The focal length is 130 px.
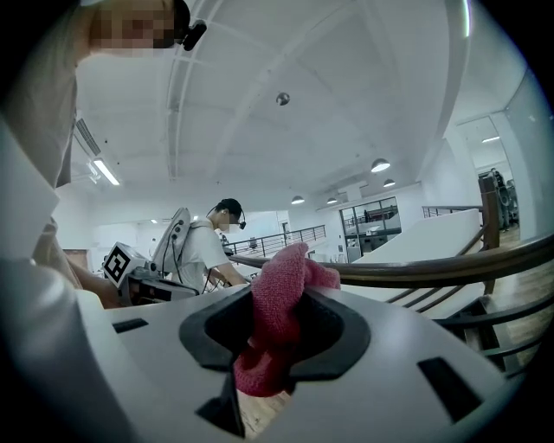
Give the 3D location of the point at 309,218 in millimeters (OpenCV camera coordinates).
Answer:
(2245, -62, 8133)

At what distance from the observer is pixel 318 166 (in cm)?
504.0

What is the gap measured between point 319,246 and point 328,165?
507.8 cm

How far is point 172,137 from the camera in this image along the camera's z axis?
217.5 centimetres

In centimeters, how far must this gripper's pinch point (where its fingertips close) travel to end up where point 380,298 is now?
234.6

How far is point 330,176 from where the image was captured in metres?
5.949

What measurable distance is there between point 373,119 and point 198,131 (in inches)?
181.61

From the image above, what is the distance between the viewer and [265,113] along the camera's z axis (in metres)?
2.562

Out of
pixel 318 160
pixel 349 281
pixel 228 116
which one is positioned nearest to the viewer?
pixel 349 281

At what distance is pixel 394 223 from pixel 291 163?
641.0 cm

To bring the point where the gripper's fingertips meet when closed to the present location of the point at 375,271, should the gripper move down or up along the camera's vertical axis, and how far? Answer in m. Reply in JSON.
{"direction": "down", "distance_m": 0.129}

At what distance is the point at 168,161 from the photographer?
2744mm

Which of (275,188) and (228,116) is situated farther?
(275,188)

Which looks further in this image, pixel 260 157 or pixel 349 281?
pixel 260 157

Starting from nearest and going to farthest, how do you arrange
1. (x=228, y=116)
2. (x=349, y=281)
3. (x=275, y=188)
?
1. (x=349, y=281)
2. (x=228, y=116)
3. (x=275, y=188)

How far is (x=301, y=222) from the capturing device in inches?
302.41

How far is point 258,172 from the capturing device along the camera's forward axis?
4956 mm

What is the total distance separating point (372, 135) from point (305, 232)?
586.5 centimetres

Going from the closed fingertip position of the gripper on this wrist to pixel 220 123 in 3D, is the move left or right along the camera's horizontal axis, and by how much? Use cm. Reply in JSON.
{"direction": "left", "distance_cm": 119.2}

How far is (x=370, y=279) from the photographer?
38.0 centimetres

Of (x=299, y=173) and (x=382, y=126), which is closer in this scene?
(x=382, y=126)

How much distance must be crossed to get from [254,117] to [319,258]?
919.3cm

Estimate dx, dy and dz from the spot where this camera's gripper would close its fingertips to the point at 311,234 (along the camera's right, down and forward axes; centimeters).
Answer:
(233.8, 86.4, 790.6)

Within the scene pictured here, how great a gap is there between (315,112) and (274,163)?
222.7cm

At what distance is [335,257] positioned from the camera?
8.282 m

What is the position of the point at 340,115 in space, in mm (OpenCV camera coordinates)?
(1735, -2709, 2666)

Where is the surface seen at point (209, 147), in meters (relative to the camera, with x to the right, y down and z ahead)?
(-1.713, -1.929, 3.057)
